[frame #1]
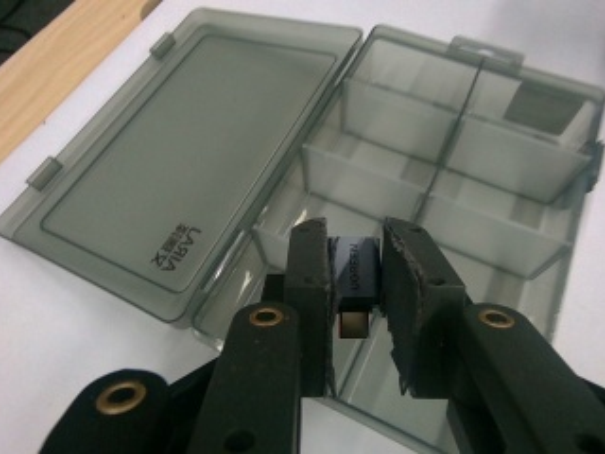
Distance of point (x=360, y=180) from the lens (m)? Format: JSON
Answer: {"result_m": 0.201}
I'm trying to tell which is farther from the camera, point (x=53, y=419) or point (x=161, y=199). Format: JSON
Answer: {"result": "point (x=161, y=199)"}
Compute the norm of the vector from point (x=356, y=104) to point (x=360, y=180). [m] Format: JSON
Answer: {"result_m": 0.053}
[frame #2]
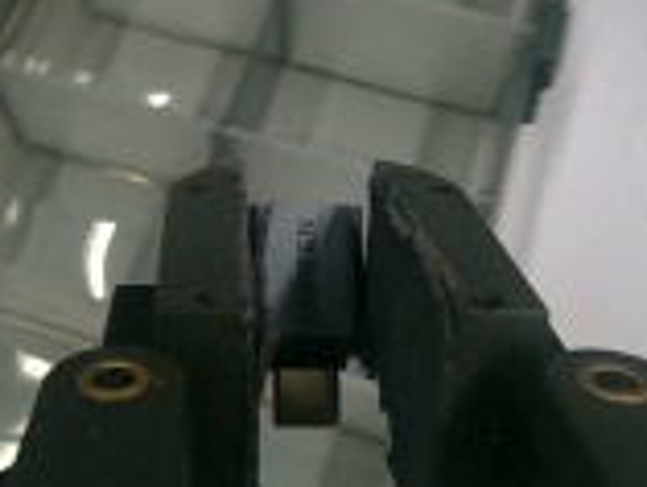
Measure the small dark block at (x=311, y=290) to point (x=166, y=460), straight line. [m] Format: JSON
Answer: {"result_m": 0.035}
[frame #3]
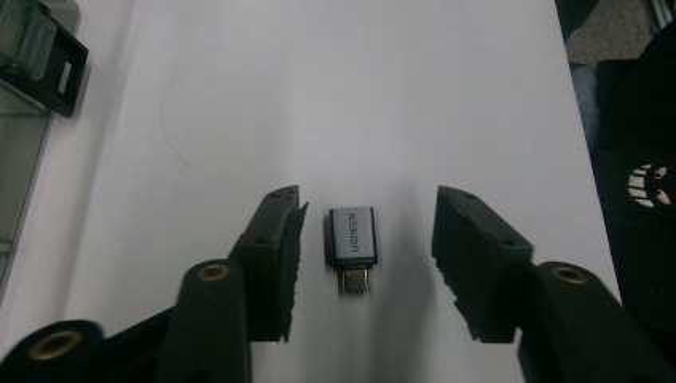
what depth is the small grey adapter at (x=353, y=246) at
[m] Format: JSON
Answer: {"result_m": 0.109}
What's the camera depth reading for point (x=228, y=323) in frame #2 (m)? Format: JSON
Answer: {"result_m": 0.074}
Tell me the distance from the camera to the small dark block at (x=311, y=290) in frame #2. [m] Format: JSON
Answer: {"result_m": 0.093}
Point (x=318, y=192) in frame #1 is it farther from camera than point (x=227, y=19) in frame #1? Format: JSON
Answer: {"result": false}
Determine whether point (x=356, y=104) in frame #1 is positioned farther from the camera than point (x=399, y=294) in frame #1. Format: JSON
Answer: {"result": true}
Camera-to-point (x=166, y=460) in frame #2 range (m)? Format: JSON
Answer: {"result_m": 0.061}
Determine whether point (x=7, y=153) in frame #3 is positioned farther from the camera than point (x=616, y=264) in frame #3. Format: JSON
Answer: {"result": false}
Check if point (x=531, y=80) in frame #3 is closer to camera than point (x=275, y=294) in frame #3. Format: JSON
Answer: {"result": false}
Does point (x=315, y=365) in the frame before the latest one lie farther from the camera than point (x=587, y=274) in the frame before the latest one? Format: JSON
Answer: {"result": false}
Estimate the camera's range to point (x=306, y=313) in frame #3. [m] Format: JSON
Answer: {"result_m": 0.111}
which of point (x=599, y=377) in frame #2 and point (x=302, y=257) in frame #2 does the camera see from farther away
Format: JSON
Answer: {"result": "point (x=302, y=257) in frame #2"}
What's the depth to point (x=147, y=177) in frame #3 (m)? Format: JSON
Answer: {"result_m": 0.121}
